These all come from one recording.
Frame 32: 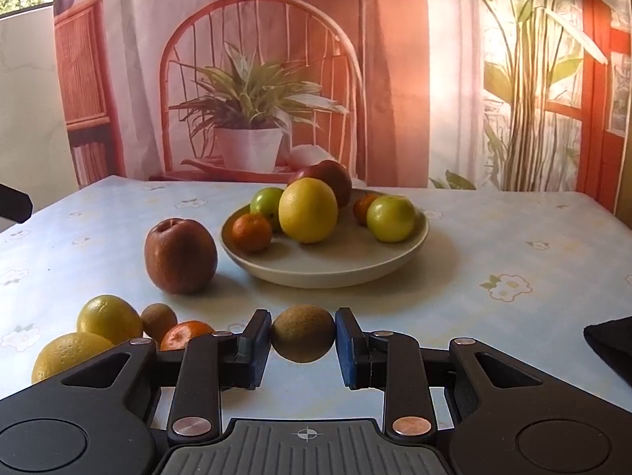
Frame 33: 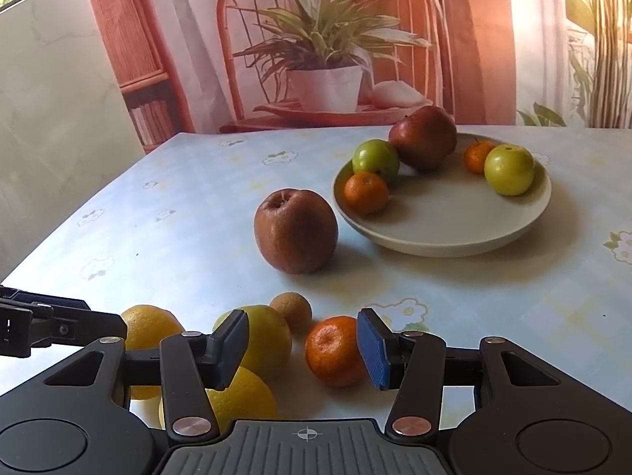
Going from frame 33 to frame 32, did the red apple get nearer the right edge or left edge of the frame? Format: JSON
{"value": "left edge"}
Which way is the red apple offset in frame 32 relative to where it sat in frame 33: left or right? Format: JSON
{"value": "left"}
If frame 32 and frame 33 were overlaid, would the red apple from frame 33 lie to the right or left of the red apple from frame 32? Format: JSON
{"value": "right"}
